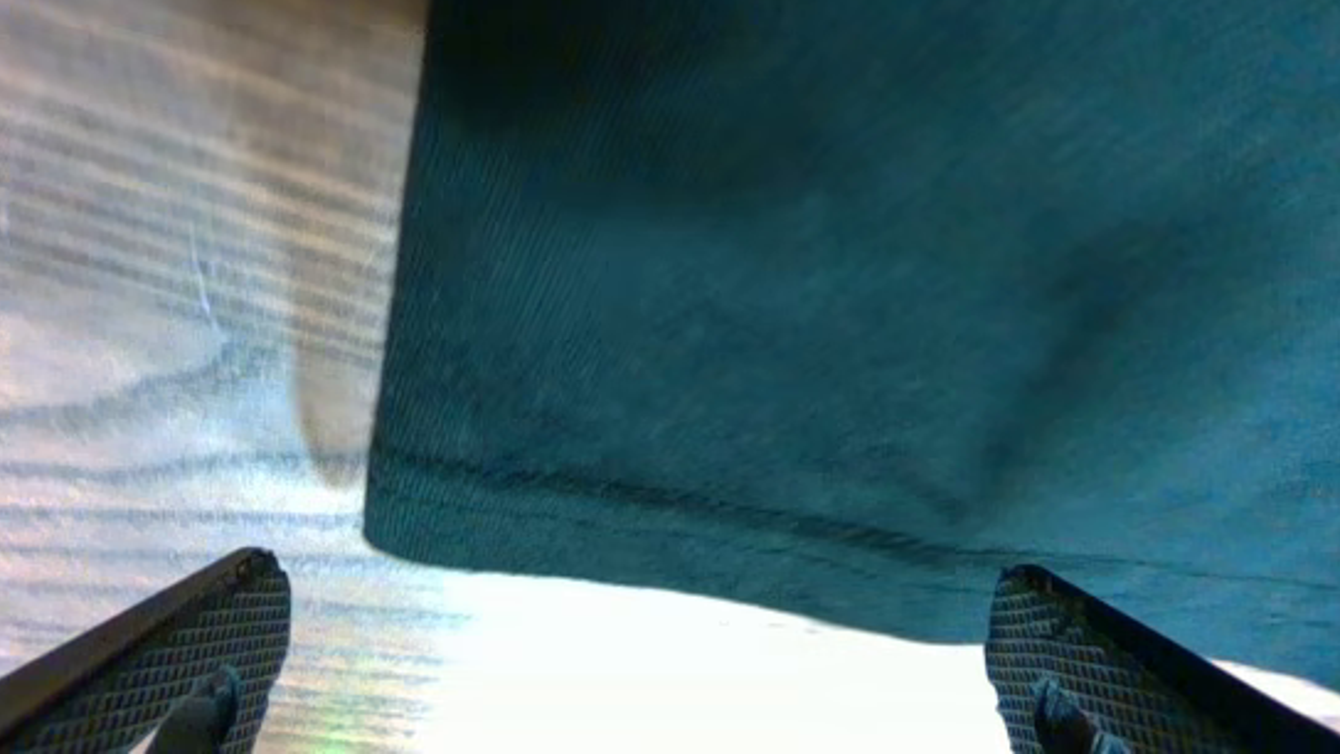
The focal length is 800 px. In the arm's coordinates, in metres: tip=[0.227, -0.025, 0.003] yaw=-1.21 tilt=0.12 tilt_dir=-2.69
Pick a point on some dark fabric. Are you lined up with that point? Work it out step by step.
Dark fabric: at (912, 294)
Going straight down, the gripper lands at: (636, 501)
Offset right in the image: about 0.031 m
Offset up in the image: about 0.033 m
Image right, in the arm's axes = (cos(yaw), sin(yaw)) = (cos(-1.21), sin(-1.21)) = (0.353, -0.936)
Image up, in the arm's axes = (-sin(yaw), cos(yaw)) = (0.936, 0.353)
Move = offset right * image right + offset up * image up = 0.031 * (0.353, -0.936) + 0.033 * (0.936, 0.353) = (0.042, -0.017) m
Goal = tip + move = (0.227, -0.025) + (0.042, -0.017) = (0.269, -0.042) m
Distance to move = sqrt(0.042^2 + (-0.017)^2) = 0.045 m
Lined up (within 0.02 m)? 0.045 >= 0.02, so no
